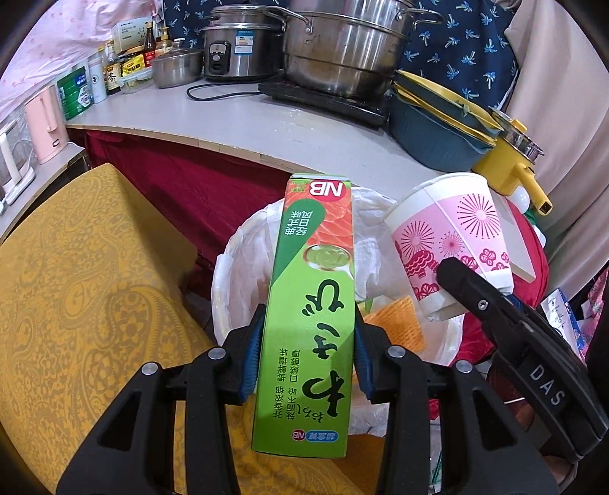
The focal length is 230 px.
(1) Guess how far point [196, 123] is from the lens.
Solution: That's 346 mm.
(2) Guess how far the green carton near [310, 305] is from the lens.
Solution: That's 101 mm.
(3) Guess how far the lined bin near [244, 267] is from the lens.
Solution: That's 236 mm.
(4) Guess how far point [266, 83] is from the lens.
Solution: That's 413 mm.
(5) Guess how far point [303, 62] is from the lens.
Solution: That's 362 mm.
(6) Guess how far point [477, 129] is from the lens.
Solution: That's 267 mm.
